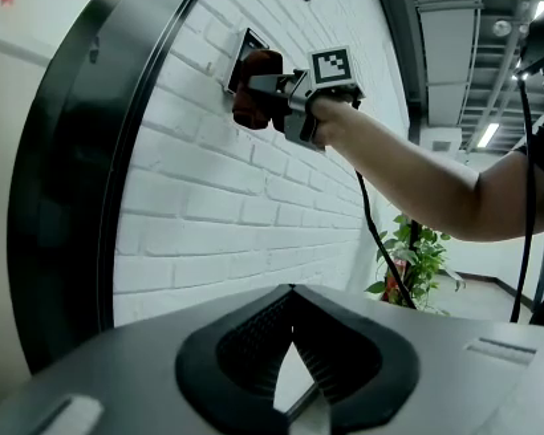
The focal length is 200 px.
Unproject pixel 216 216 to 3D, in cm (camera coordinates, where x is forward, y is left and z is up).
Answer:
(38.8, 10.7, 0.0)

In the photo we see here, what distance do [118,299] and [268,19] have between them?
0.656 metres

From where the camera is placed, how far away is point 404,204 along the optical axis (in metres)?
0.251

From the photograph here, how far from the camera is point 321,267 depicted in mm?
810

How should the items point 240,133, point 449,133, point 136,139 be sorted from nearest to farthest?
1. point 136,139
2. point 240,133
3. point 449,133

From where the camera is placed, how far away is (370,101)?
40.44 inches

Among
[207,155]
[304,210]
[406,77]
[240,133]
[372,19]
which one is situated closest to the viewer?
[207,155]

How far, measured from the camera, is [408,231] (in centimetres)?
129.5

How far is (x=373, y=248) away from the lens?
5.172ft

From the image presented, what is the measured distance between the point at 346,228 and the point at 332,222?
0.669ft

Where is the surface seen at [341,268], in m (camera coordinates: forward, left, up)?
(1.015, -0.362, -0.277)

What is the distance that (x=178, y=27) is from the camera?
0.729 ft

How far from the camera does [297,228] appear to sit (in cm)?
61.8

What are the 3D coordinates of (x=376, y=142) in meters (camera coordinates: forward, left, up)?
(0.236, -0.140, 0.100)

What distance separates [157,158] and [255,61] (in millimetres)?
227

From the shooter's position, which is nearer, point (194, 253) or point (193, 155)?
point (193, 155)

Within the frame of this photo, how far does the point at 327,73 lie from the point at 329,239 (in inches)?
26.95

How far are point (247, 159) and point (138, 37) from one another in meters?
0.290

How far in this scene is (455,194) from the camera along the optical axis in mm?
205

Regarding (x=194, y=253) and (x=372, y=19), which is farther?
(x=372, y=19)

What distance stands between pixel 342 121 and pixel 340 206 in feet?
2.091

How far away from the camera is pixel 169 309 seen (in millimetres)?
341

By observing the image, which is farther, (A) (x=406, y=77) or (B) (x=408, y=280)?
(A) (x=406, y=77)
